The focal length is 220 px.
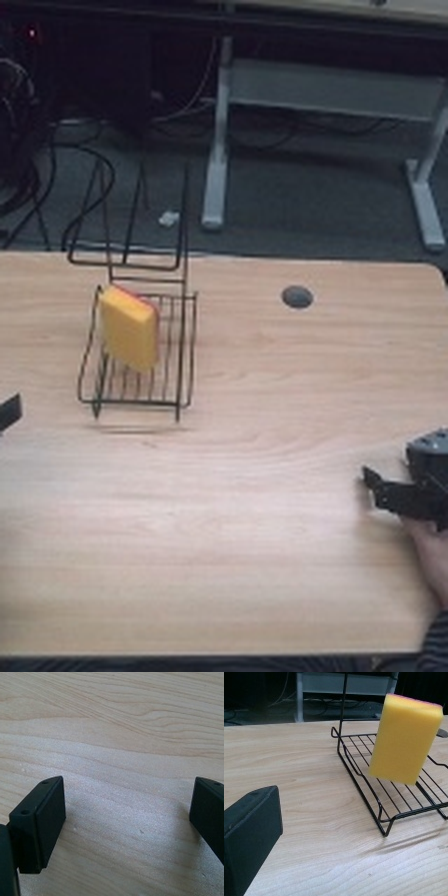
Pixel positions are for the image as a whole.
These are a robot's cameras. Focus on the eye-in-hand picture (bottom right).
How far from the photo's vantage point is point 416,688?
70.02 inches

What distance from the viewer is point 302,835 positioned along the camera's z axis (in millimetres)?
272

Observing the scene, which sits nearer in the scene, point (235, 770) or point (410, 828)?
point (410, 828)

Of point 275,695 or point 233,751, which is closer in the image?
point 233,751

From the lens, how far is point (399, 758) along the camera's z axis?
0.911 ft

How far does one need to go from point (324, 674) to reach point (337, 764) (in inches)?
54.81

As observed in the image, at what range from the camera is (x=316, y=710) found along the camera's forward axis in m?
1.95

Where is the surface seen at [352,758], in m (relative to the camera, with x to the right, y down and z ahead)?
(0.030, -0.045, 0.379)

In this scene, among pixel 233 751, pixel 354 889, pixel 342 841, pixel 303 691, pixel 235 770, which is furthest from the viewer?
pixel 303 691

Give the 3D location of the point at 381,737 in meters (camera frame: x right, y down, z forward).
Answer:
(0.057, -0.058, 0.265)

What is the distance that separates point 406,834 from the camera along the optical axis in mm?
285

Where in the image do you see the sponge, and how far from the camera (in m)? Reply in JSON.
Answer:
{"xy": [404, 738], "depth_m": 0.259}

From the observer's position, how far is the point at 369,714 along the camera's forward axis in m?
2.03

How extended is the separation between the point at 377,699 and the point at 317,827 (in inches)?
77.12

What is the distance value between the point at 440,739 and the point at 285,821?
404mm

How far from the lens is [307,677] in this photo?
1.53 m

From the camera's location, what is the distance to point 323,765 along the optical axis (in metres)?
0.38

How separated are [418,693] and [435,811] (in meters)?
1.79
